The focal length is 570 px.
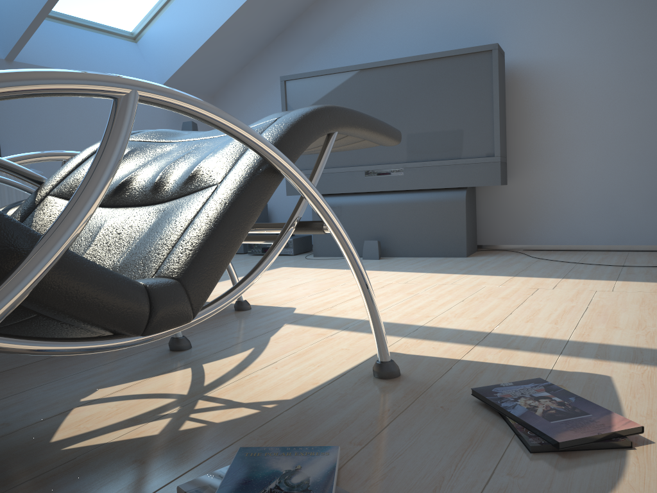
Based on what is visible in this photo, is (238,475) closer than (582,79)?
Yes

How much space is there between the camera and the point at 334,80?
4357 millimetres

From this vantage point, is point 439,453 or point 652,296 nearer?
point 439,453

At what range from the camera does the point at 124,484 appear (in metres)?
1.01

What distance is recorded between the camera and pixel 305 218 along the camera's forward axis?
522 cm

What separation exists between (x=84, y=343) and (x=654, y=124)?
13.1 feet

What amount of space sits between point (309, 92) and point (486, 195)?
1588 millimetres

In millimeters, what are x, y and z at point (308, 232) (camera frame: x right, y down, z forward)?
(-47, -33, 1316)

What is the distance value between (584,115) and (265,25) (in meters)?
2.70

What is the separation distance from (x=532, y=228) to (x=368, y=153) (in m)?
1.34

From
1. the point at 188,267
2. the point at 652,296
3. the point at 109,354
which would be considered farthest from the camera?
the point at 652,296

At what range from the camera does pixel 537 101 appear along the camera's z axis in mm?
4113

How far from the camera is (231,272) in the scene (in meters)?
2.46

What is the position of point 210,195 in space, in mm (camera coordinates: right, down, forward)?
(-227, -98, 1097)

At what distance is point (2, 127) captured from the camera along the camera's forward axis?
12.5 ft

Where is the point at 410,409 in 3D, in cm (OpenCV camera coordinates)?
(19, 37, 129)

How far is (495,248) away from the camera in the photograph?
4374 millimetres

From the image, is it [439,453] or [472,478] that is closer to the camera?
[472,478]

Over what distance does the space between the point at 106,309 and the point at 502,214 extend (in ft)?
12.8

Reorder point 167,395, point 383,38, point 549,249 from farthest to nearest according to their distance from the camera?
point 383,38 → point 549,249 → point 167,395

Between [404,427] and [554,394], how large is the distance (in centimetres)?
35

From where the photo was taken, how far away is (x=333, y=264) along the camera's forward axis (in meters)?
3.98

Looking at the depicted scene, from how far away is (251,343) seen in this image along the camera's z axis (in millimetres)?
1940
